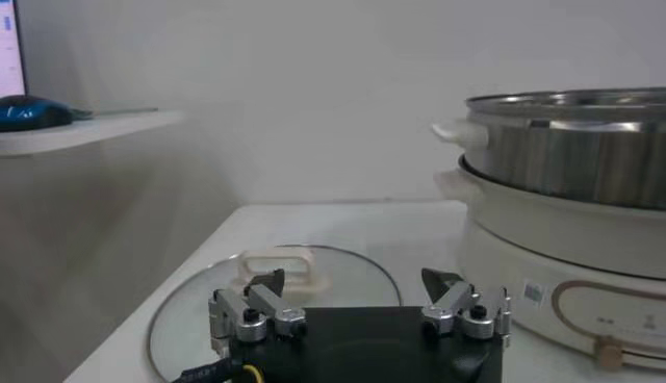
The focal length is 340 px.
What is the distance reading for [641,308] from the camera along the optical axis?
26.4cm

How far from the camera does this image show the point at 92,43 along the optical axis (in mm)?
682

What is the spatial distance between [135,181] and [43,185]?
227 millimetres

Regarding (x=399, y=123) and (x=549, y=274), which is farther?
(x=399, y=123)

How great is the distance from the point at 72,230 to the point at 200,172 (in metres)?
0.366

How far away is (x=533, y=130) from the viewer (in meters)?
0.281

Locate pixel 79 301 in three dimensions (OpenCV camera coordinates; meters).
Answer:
(-0.660, 0.273, 0.869)

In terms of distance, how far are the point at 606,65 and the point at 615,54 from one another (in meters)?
0.021

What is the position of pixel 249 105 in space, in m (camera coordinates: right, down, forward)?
(-0.177, -0.181, 0.693)

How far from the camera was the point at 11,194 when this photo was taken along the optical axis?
79.0 centimetres

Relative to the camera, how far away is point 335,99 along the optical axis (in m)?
0.676

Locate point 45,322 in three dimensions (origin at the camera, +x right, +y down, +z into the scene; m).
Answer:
(-0.774, 0.338, 0.899)

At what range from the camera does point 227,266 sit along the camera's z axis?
0.488m

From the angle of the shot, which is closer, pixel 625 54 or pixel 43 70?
pixel 625 54

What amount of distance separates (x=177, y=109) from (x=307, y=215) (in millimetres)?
351

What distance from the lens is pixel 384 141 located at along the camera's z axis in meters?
0.691

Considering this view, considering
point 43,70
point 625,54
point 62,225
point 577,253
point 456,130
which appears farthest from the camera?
point 62,225

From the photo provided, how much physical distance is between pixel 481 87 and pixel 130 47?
69.5 centimetres

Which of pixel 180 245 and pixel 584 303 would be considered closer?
pixel 584 303

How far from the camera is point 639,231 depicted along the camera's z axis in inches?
9.80

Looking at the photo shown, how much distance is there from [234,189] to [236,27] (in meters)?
0.326

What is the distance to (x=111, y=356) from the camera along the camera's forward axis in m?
0.335

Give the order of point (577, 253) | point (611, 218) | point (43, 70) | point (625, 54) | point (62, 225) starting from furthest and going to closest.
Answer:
point (62, 225), point (43, 70), point (625, 54), point (577, 253), point (611, 218)
